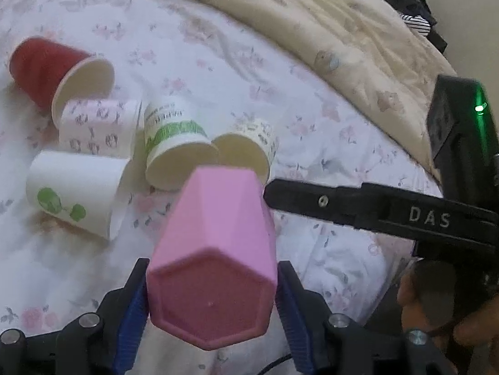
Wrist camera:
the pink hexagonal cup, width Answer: 49mm
